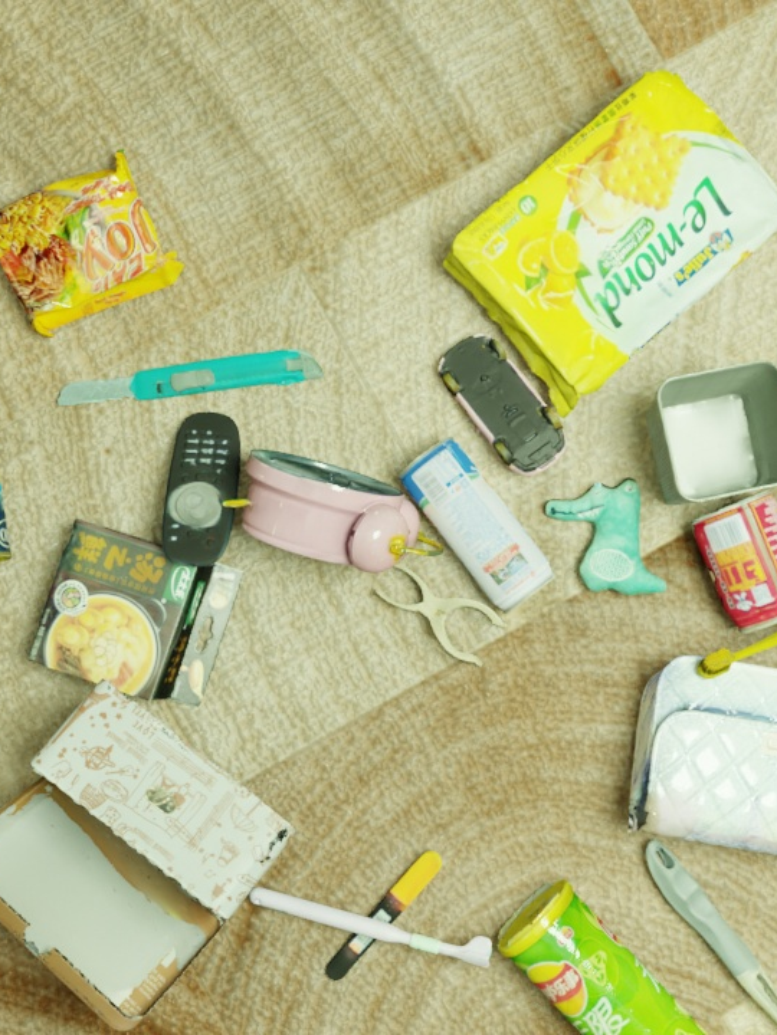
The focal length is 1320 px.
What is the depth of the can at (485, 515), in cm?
100.1
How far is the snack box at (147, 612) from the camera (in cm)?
100.1
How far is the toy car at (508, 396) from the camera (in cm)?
101.7
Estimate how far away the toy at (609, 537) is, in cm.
101.5
